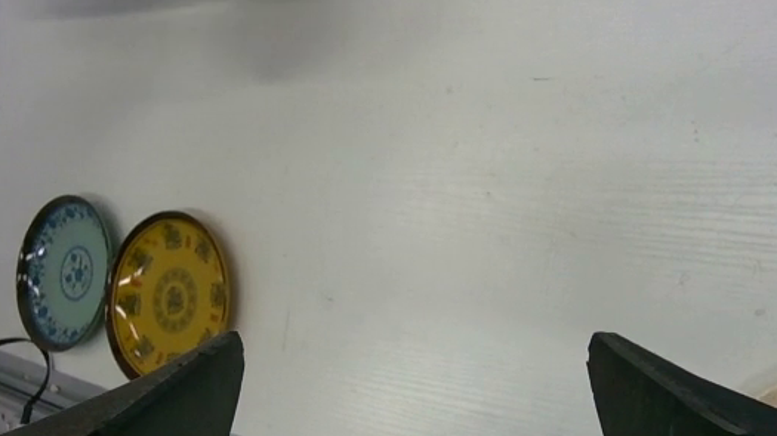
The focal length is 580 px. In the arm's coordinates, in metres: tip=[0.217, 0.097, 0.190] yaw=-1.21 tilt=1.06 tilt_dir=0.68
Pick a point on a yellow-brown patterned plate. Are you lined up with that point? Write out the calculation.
Yellow-brown patterned plate: pixel (167, 294)
Where the gripper would land if it went straight down: (592, 342)
Gap right in the image ≈ -0.347 m
Gap up in the image ≈ 0.040 m
Image right, in the arm's axes = (cos(yaw), sin(yaw)) = (cos(-1.21), sin(-1.21)) = (0.353, -0.936)
Image up, in the arm's axes = (-sin(yaw), cos(yaw)) = (0.936, 0.353)
Move = gap right × image right + gap up × image up = -0.347 × (0.353, -0.936) + 0.040 × (0.936, 0.353) = (-0.085, 0.339) m
Goal = tip + move = (0.217, 0.097) + (-0.085, 0.339) = (0.132, 0.436) m
Length of the move = √((-0.085)² + 0.339²) = 0.349 m
Lined up (within 0.02 m)? 0.349 ≥ 0.02, so no
